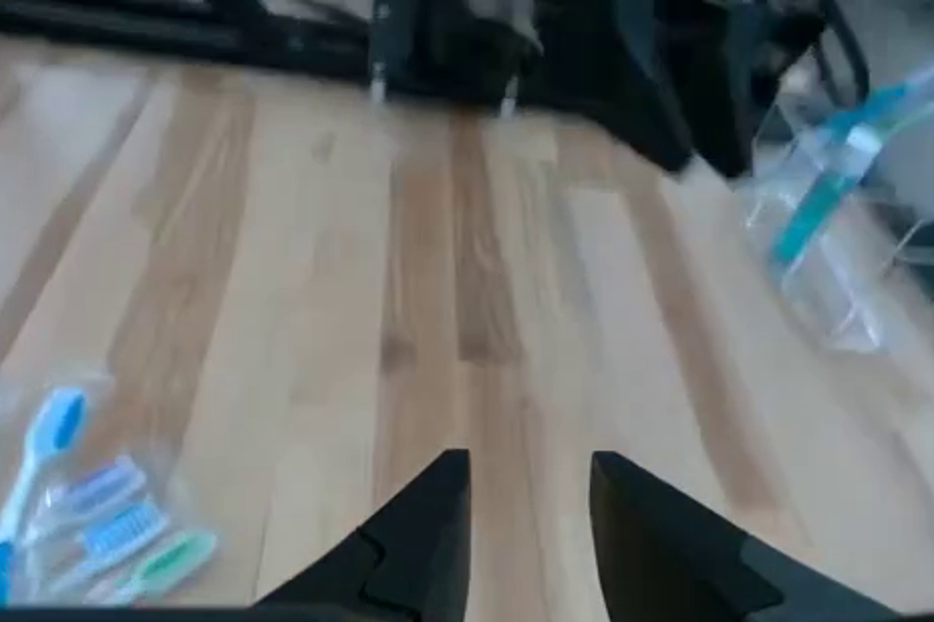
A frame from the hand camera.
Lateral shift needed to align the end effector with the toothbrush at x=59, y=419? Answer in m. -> left: 0.176 m
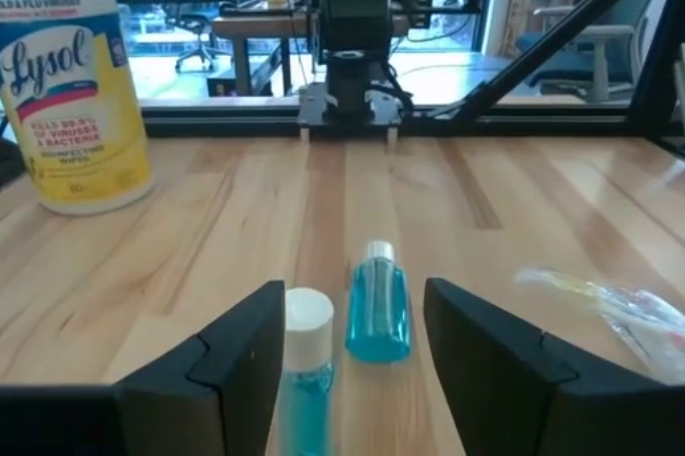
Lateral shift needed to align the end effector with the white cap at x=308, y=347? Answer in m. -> left: 0.014 m
